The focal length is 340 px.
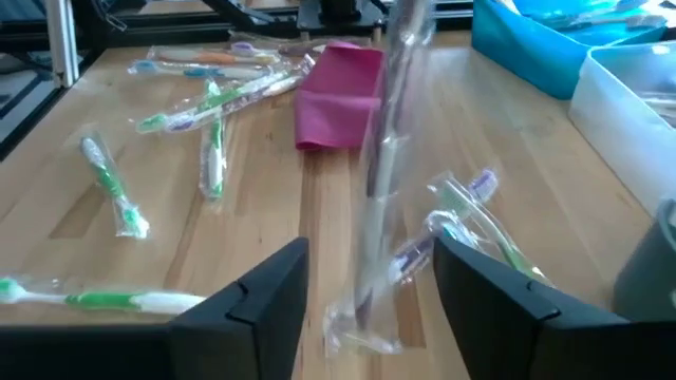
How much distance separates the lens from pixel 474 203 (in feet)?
0.90

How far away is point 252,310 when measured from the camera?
2.39 inches

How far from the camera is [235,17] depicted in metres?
0.48

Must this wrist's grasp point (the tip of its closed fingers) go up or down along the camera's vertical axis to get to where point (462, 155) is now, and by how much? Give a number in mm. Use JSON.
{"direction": "up", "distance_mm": 51}

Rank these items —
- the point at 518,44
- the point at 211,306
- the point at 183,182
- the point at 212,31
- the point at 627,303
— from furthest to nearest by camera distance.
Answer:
the point at 212,31, the point at 518,44, the point at 183,182, the point at 627,303, the point at 211,306

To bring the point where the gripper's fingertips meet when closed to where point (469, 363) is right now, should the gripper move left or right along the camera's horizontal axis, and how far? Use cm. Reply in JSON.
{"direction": "right", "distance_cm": 2.0}

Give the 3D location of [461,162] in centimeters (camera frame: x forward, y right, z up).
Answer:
(32.7, 11.1, 2.6)

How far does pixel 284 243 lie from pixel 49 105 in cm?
37.4

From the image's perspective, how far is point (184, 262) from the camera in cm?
26.2

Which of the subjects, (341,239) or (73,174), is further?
(73,174)

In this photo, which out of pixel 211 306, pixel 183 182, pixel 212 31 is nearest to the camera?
pixel 211 306

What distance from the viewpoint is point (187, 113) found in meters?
0.38

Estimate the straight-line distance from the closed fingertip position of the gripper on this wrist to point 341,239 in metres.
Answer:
0.17

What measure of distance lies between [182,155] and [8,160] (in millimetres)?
180

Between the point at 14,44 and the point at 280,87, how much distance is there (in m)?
0.44

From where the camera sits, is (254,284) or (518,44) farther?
(518,44)

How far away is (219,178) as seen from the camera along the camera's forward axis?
12.42 inches

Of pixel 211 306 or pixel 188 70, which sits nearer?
pixel 211 306

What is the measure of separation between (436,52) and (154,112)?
0.37m

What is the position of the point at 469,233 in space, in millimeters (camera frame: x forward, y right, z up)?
(262, 95, -34)

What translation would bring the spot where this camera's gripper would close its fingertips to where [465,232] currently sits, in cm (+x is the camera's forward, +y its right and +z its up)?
(14.7, 8.0, -1.4)

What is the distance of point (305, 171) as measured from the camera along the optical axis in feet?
1.06

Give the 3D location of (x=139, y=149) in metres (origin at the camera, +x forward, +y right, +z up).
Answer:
(0.353, -0.213, 0.041)

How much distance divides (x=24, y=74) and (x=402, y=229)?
1.835 ft

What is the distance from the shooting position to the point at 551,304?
6.4 centimetres

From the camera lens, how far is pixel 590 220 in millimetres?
276

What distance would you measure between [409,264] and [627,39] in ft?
1.13
